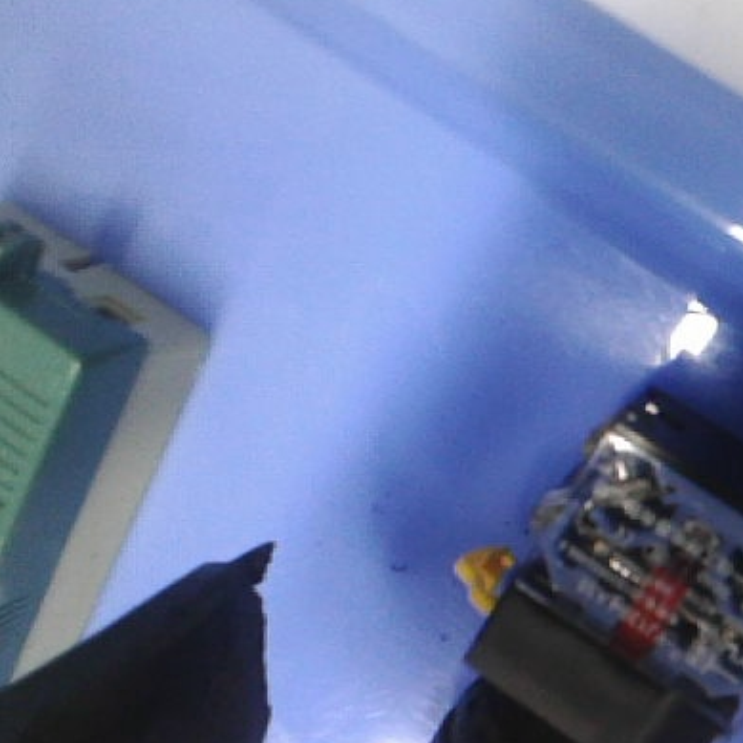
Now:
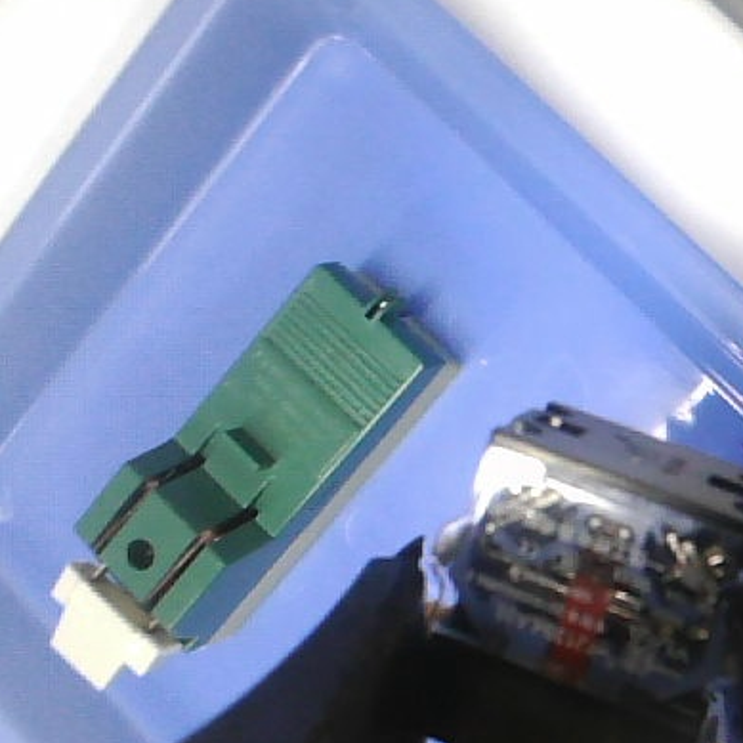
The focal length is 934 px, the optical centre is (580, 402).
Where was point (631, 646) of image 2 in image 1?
moved
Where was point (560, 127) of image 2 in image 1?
out of view
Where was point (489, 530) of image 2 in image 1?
moved
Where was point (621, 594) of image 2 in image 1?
moved
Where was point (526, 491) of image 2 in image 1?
moved
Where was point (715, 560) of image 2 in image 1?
moved
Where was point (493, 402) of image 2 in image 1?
[281, 386]
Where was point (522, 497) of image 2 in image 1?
moved
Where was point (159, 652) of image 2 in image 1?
out of view
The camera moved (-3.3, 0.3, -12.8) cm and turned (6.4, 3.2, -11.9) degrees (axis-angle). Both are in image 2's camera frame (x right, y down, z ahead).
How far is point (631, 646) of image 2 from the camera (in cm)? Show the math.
In image 1: it moved, so can't triangulate
Estimated depth ~ 11.0 cm
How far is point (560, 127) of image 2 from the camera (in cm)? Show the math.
In image 1: out of view, so can't triangulate
Estimated depth ~ 24.4 cm
